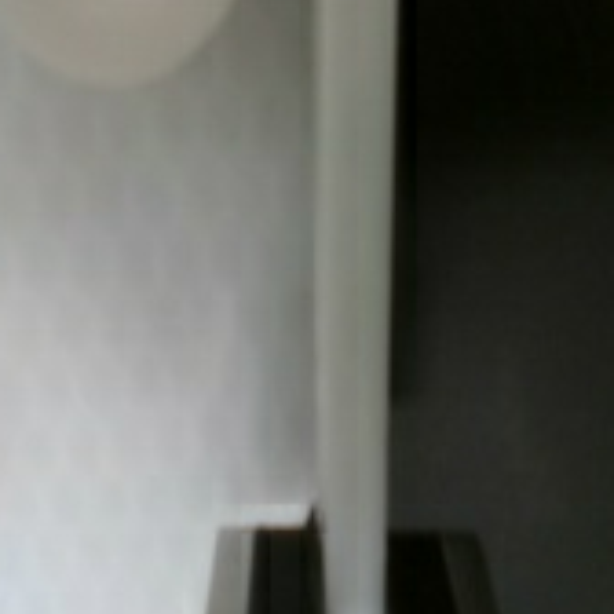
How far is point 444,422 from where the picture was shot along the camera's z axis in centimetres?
11.7

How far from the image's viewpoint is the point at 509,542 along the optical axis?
0.407ft

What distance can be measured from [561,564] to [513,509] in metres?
0.01

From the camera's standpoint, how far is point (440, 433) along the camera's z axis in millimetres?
118

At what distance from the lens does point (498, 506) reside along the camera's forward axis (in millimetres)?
122

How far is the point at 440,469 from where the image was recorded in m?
0.12

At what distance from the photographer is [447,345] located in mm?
113

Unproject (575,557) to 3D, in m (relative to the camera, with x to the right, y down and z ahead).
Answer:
(0.057, 0.030, 0.125)

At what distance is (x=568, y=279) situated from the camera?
11.1 cm

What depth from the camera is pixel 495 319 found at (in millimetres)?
112

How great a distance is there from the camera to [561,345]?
114mm

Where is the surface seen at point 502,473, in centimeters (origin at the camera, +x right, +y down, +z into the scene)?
(4.0, 1.9, 12.0)

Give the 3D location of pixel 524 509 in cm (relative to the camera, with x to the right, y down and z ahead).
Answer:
(4.5, 2.4, 12.2)
